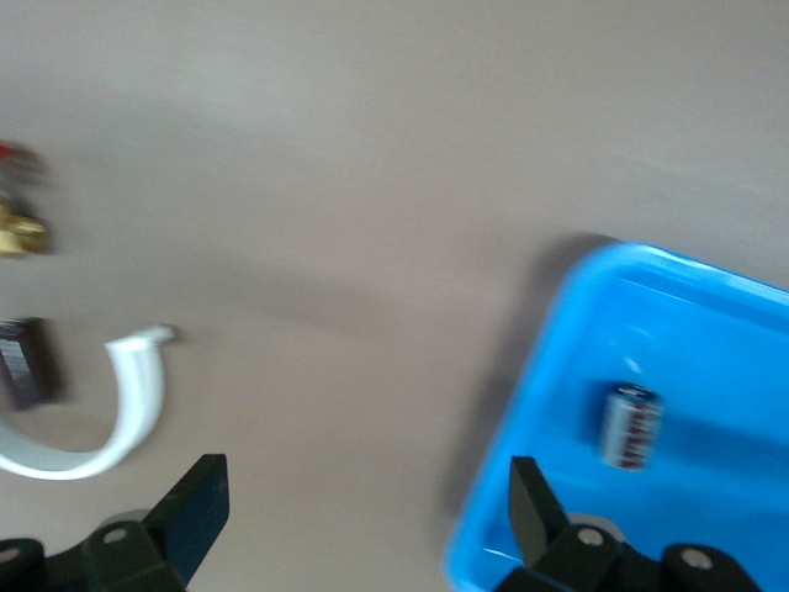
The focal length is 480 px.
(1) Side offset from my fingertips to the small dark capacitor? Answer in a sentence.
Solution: The side-to-side move that centers the gripper on the small dark capacitor is 0.147 metres right.
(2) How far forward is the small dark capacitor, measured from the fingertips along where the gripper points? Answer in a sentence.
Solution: For the fingertips to be even with the small dark capacitor, the arm must advance 0.116 metres.
